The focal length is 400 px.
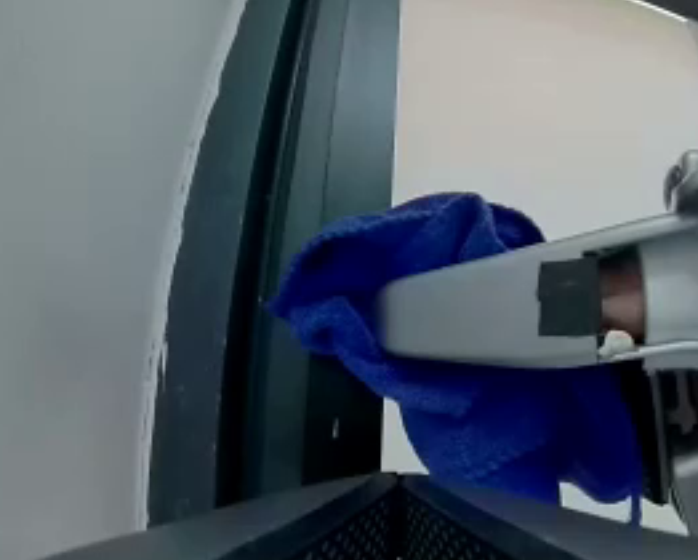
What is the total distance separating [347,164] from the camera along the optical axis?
0.188m

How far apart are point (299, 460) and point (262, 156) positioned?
133 mm

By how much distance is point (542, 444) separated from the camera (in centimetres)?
10.4

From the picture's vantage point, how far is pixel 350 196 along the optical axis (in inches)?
7.21

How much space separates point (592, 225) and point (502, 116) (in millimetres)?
113

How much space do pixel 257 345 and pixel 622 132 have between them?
0.346 metres

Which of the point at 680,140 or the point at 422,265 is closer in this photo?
the point at 422,265

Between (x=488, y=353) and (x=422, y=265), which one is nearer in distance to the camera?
(x=488, y=353)

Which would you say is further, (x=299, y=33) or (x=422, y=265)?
(x=299, y=33)

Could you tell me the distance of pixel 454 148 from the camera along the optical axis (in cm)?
28.7

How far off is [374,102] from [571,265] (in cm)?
14.9

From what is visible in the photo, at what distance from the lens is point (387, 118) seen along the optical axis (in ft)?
0.641

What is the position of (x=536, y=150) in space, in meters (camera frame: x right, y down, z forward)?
(0.146, -0.103, 0.289)

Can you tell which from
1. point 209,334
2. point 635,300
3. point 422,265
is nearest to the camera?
point 635,300

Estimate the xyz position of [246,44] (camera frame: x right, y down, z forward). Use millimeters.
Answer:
(-56, -125, 196)

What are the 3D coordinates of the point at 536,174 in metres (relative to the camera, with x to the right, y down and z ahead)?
(0.143, -0.082, 0.283)

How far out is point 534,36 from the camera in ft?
1.056

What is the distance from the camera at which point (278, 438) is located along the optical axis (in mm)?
154

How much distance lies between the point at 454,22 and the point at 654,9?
0.280 meters

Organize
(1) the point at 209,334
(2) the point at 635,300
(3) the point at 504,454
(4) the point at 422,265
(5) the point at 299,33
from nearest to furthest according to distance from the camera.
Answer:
(2) the point at 635,300 → (3) the point at 504,454 → (4) the point at 422,265 → (1) the point at 209,334 → (5) the point at 299,33

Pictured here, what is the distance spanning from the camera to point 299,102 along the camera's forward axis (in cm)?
19.6

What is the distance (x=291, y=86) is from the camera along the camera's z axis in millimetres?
199

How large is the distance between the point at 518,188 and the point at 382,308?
0.682 ft
